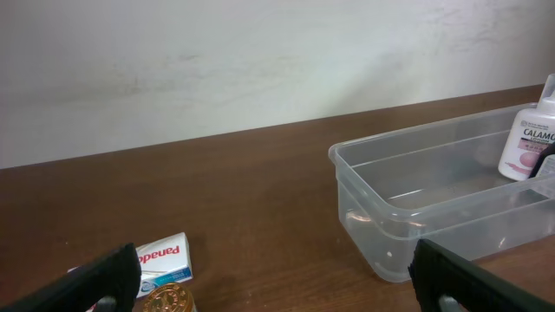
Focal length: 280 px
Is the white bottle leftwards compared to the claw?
No
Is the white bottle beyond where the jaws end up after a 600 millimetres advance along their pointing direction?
No
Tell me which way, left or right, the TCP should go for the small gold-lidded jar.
Left
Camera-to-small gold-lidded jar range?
Around 221 millimetres
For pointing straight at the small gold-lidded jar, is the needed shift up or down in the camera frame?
Down
